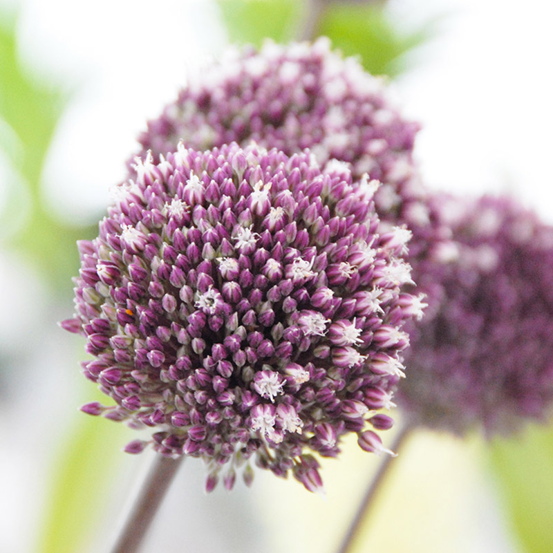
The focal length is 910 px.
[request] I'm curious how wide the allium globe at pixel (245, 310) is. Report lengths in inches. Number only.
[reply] 2.4
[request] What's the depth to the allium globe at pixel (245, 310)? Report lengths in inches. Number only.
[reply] 5.9
